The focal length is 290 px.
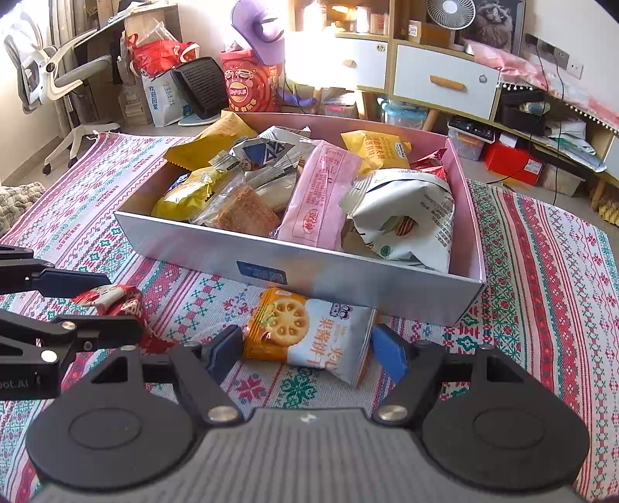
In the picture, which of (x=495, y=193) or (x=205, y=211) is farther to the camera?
(x=495, y=193)

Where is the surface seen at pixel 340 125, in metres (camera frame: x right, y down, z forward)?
(0.035, -0.142, 0.275)

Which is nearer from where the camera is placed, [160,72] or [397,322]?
[397,322]

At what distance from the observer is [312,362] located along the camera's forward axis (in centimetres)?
13.8

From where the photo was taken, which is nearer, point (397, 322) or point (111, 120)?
point (397, 322)

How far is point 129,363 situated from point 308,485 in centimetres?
6.3

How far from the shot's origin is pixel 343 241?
16.6cm

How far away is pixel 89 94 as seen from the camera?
4.098ft

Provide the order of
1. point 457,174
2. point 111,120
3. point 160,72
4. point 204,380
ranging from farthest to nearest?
point 111,120 → point 160,72 → point 457,174 → point 204,380

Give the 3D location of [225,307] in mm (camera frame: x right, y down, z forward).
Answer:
(-51, 28, 175)

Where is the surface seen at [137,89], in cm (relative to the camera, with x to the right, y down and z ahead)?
(-91.9, -93.9, 115.5)

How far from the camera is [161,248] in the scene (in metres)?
0.189

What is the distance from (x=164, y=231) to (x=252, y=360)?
0.329ft

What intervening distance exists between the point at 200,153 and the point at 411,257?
192 millimetres

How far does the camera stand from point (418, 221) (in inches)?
6.21

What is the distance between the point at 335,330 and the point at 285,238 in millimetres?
59

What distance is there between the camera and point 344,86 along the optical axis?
2.985ft

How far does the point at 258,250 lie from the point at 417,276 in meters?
0.085

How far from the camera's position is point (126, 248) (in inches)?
8.67

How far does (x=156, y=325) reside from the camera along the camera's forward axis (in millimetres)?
170

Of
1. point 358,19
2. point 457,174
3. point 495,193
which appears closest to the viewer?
point 457,174

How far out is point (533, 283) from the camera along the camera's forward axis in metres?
0.182

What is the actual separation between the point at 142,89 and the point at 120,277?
1516 millimetres
